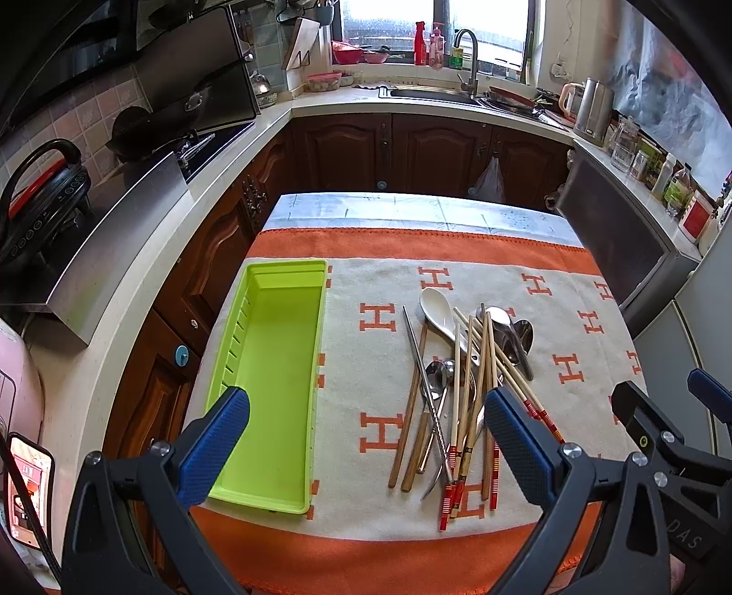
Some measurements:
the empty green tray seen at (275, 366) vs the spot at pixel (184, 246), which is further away The spot at pixel (184, 246) is further away.
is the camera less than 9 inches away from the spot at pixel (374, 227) no
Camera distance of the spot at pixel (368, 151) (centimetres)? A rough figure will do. That's 90 centimetres.
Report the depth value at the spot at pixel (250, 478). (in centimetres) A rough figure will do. I'd say 24 centimetres.
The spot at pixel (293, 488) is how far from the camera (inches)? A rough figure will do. That's 10 inches.
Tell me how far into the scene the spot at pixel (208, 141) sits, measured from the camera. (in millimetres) About 610 millimetres from the camera.
